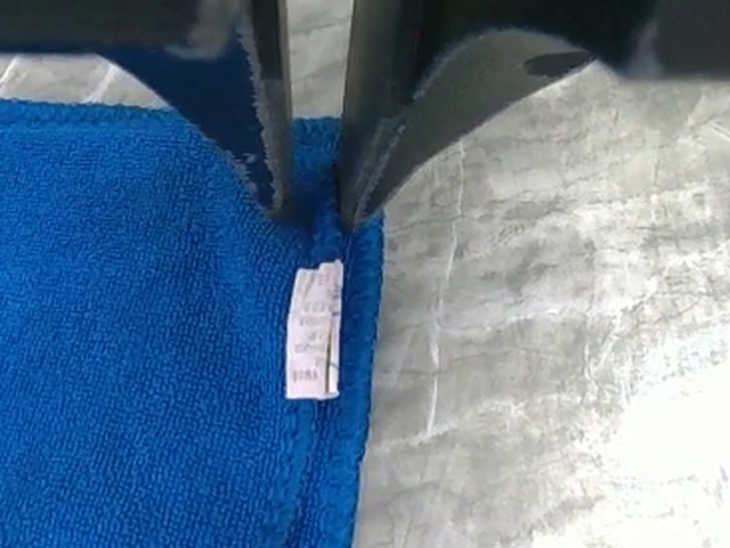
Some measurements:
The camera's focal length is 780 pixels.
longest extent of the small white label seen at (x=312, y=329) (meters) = 0.024
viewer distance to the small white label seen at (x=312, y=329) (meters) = 0.142
